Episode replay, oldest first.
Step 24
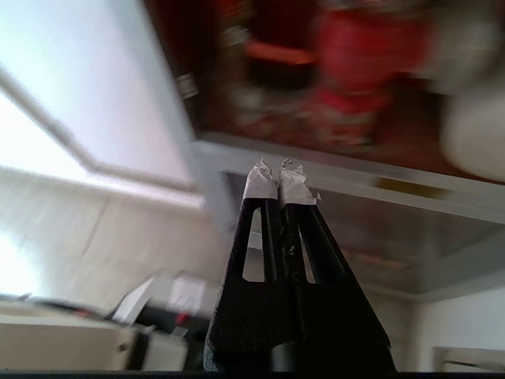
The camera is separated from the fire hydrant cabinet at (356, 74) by 34.7 cm.
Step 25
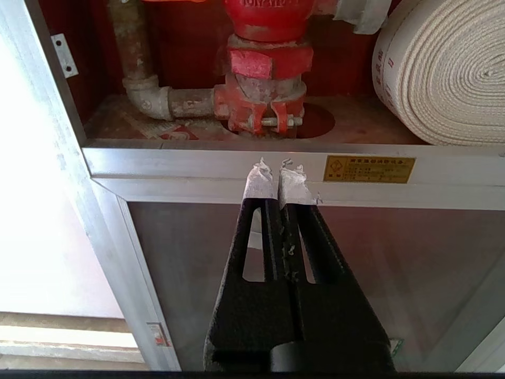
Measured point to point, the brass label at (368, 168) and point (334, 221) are 8.6 cm apart.
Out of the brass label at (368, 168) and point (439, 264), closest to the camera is the brass label at (368, 168).
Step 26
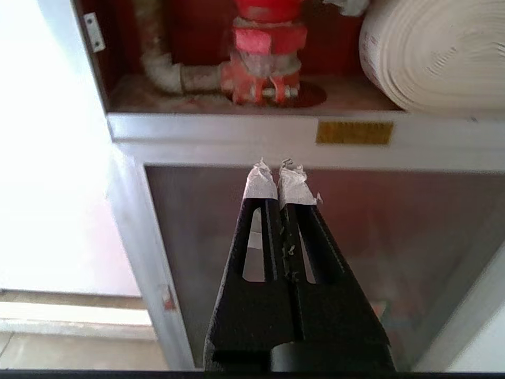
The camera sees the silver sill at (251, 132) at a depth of 42.8 cm.
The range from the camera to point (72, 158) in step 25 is 37.9 cm.
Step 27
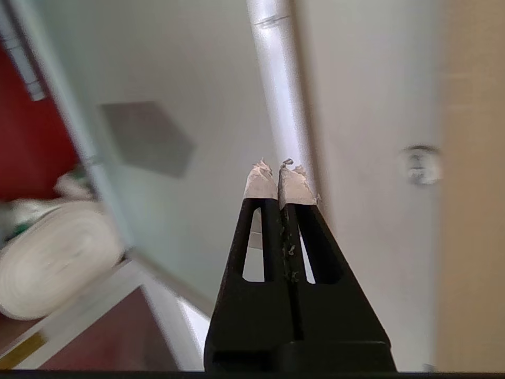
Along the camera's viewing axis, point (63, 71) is 60.9 cm out.
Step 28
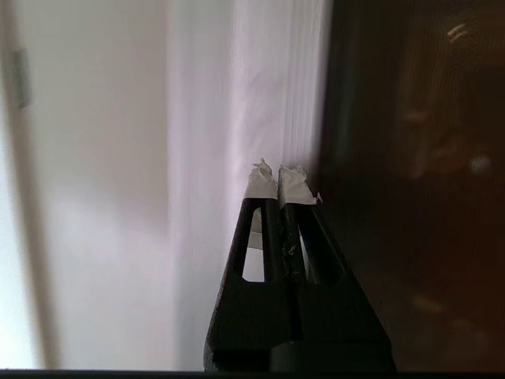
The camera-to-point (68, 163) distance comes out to 60.0 cm.
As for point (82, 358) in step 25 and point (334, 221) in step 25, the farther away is point (82, 358) in step 25.
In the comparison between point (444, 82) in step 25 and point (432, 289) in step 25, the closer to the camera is point (444, 82) in step 25.
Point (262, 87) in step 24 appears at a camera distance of 46.9 cm.
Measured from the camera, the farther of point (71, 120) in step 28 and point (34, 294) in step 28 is point (34, 294) in step 28.
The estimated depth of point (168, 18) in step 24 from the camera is 33.0 cm.
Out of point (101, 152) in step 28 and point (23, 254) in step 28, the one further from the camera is point (23, 254) in step 28.
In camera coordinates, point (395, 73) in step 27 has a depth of 40.2 cm.
